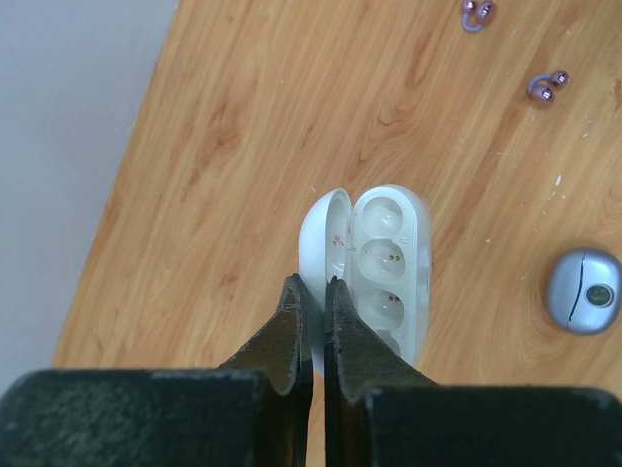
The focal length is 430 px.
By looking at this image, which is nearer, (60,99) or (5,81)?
(5,81)

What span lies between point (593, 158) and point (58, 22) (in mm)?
531

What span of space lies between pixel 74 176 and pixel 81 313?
202 mm

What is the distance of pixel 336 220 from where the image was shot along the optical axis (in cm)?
14.2

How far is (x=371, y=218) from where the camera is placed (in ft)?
0.48

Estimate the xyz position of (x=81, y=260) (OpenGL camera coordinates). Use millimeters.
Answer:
(-325, -38, -622)

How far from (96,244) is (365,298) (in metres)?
0.56

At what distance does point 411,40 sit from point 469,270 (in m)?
0.21

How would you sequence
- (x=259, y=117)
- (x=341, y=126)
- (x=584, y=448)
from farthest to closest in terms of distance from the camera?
(x=259, y=117) > (x=341, y=126) > (x=584, y=448)

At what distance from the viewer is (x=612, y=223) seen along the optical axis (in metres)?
0.31

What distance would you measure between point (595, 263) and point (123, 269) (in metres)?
0.53

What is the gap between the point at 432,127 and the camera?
38.3 centimetres

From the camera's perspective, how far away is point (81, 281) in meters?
0.63

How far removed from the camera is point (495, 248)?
353 millimetres

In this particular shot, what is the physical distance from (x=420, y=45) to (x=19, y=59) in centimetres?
40.7

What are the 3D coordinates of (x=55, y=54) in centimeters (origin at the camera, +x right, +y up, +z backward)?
(-27.8, 19.5, -47.7)

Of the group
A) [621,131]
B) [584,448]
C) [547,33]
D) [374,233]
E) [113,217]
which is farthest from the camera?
[113,217]

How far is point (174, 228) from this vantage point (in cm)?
54.0

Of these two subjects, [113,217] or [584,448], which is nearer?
[584,448]

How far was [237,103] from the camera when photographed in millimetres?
497

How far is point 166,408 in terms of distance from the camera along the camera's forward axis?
33 millimetres

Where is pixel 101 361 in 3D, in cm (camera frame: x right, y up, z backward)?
(-28.7, -17.5, -60.0)

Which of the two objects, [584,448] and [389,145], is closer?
[584,448]
